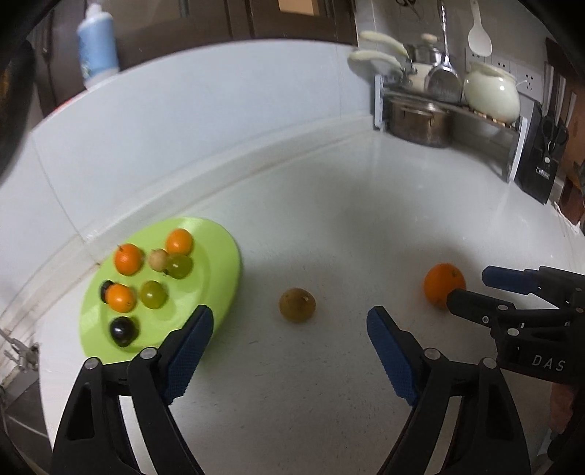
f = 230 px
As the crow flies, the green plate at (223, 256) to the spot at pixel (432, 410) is 8 inches.
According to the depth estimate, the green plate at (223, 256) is 9 inches from the camera.
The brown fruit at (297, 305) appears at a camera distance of 7 inches.
